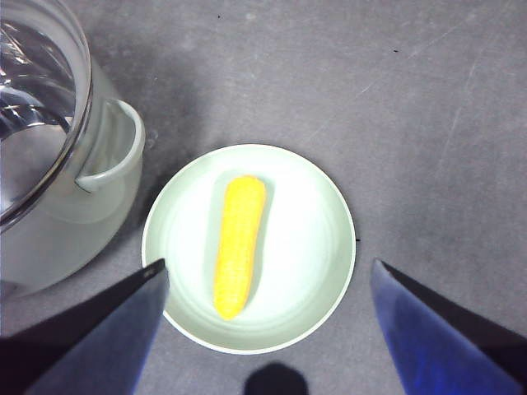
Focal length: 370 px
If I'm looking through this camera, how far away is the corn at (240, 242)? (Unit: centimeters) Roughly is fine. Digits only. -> 34
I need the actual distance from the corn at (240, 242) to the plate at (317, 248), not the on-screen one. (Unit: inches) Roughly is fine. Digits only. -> 3
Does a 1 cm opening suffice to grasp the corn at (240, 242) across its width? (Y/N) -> N
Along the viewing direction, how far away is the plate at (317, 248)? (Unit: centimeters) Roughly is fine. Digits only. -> 37
